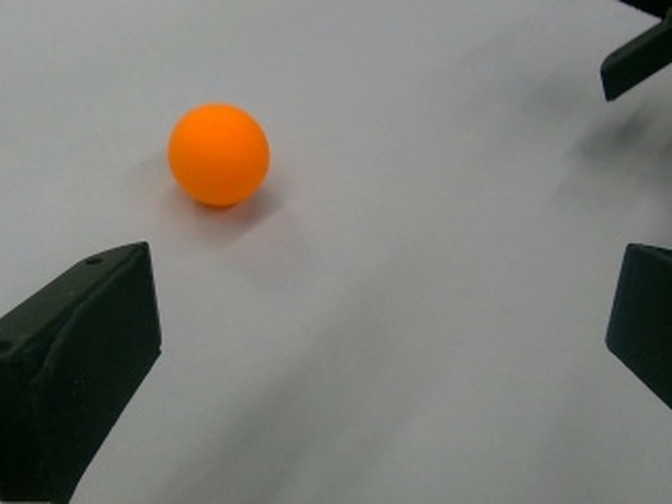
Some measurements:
How far from the camera would you say the small orange ball located at <217, 154> is?
(1) 1.9 cm (2) 8.2 cm (3) 3.9 cm (4) 17.1 cm
4
Which sits further from the lens, the surface at <563, 448> or the surface at <85, 131>?
(1) the surface at <563, 448> (2) the surface at <85, 131>
2
I want to know how far the surface at <177, 49> is from the camera.
(1) 25.8 cm (2) 36.8 cm (3) 18.1 cm
1
If you measured from the camera, how much farther would the surface at <557, 211> be than the surface at <305, 473>?
(1) 5.3 cm (2) 9.1 cm
2
Quick check: how far is the surface at <85, 131> from the small orange ball located at <217, 154>?
(1) 4.4 cm (2) 16.0 cm (3) 2.3 cm (4) 8.4 cm
4
What is the true 3D distance from the surface at <500, 187> to the surface at <563, 448>?
(1) 12.6 cm (2) 54.4 cm (3) 26.2 cm (4) 6.1 cm
1
